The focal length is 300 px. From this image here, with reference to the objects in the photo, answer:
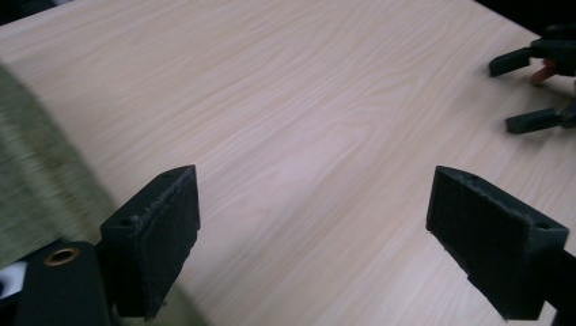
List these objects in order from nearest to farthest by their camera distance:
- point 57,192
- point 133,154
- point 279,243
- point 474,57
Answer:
point 57,192 → point 279,243 → point 133,154 → point 474,57

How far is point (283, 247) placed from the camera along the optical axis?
0.780ft

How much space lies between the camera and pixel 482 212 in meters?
0.076

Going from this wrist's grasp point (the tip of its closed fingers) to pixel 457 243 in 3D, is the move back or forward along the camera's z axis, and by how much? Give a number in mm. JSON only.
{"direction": "back", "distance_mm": 29}

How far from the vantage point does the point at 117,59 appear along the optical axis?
12.68 inches

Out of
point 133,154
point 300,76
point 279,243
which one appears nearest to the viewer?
point 279,243

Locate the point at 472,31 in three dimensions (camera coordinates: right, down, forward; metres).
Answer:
(0.255, -0.182, 0.405)

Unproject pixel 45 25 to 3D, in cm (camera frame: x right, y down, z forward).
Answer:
(-28.0, -16.0, 33.8)

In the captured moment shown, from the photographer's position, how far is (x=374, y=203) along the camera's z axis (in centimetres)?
26.4

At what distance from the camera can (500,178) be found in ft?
0.953

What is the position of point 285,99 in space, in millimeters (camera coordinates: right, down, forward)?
(-2, -67, 313)

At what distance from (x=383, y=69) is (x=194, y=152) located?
0.238m

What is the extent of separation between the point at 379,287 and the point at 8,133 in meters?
0.248

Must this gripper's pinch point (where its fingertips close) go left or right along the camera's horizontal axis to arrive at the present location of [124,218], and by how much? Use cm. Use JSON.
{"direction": "left", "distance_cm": 4.6}

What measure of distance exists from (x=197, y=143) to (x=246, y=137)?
1.81 inches

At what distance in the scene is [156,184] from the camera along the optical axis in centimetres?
8.3

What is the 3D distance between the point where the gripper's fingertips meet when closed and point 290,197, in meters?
0.147

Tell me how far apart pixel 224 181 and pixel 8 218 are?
6.48 inches

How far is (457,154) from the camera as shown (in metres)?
0.300

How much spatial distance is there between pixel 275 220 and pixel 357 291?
3.34 inches

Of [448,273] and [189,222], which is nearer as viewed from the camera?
[189,222]

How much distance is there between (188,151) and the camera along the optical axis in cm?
27.3

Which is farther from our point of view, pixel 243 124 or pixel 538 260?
pixel 243 124

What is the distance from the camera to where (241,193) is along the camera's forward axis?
0.842ft

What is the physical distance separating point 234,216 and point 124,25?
0.278 metres

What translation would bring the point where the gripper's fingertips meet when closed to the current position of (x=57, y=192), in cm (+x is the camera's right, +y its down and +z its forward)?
(-11.0, 0.5, 1.4)

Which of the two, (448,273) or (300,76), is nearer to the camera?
(448,273)
